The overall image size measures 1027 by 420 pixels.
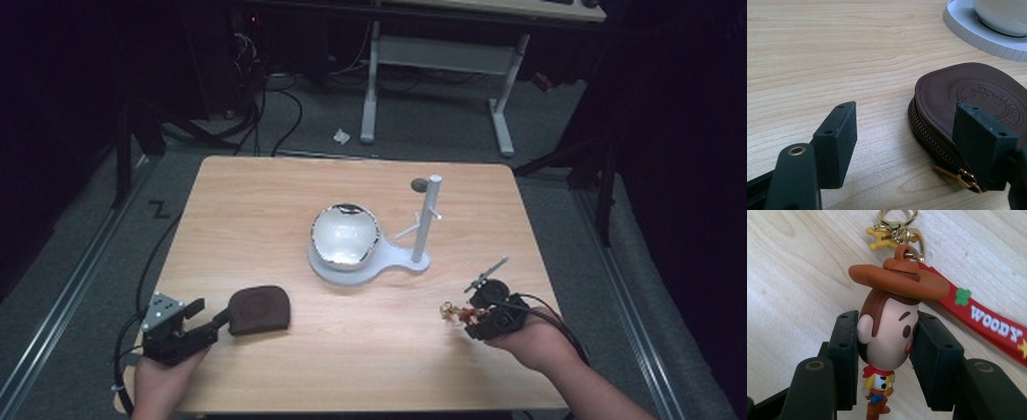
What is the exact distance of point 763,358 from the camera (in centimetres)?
14.1

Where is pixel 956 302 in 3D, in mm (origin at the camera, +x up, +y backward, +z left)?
(8, -144, -42)

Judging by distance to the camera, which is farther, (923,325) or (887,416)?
(887,416)

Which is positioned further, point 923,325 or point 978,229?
point 978,229

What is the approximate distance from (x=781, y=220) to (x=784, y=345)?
0.259ft

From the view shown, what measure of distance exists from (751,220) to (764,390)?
10.9cm

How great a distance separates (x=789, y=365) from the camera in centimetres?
14.3

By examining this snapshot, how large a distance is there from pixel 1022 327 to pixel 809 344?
0.440 feet

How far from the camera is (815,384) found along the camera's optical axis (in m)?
0.062

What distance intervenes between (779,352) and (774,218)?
84mm

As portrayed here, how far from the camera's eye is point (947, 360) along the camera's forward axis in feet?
0.256

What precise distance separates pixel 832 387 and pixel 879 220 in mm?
113

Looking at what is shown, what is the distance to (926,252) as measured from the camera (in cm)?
14.7

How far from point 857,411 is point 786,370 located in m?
0.054

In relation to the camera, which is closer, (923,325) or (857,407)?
(923,325)

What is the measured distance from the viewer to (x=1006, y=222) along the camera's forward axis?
0.150m

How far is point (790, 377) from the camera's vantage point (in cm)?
14.3

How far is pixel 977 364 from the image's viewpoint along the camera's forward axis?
0.250ft

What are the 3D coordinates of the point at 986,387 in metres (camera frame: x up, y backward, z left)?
(-0.020, -0.065, -0.028)

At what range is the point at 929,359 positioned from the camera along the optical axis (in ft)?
0.278

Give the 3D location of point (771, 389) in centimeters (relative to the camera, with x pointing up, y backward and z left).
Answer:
(-4.9, -14.2, 7.6)
